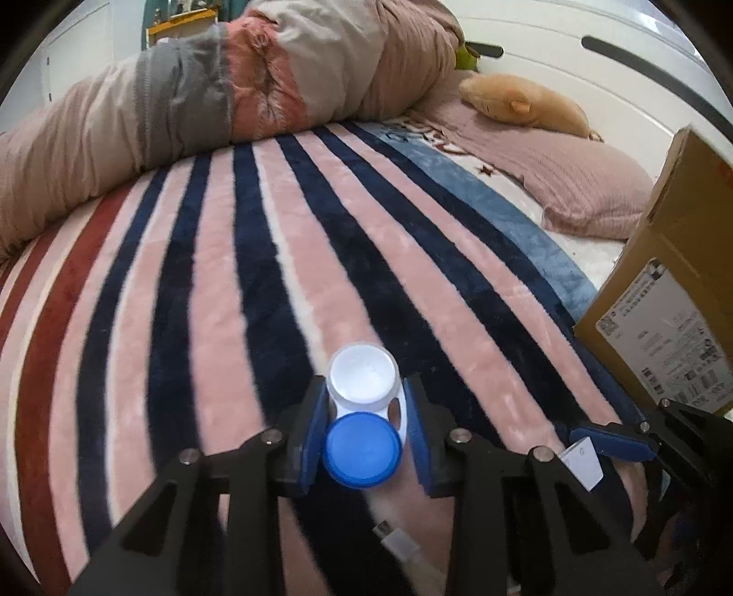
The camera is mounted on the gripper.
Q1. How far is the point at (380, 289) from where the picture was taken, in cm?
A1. 18.3 cm

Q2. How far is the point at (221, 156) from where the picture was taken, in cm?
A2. 34.7 cm

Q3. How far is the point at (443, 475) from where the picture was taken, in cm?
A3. 6.8 cm

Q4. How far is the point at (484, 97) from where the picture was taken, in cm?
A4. 31.7 cm

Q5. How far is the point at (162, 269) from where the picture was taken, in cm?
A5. 18.3 cm

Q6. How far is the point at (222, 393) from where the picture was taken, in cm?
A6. 12.8 cm

